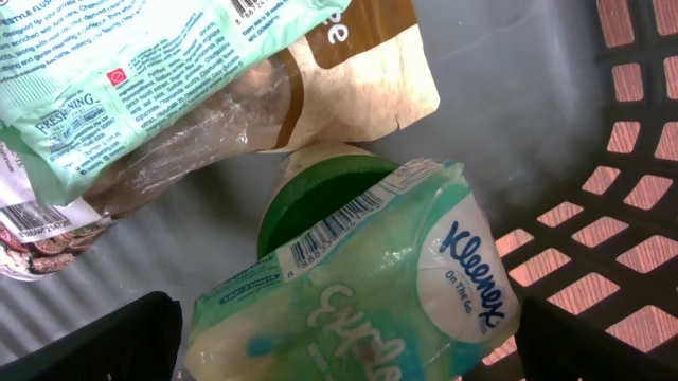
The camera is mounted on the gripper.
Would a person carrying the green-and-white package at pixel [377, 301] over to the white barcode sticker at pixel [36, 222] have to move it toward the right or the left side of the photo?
left
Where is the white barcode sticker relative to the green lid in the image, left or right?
left
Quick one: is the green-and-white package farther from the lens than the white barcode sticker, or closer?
closer
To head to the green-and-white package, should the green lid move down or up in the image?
down
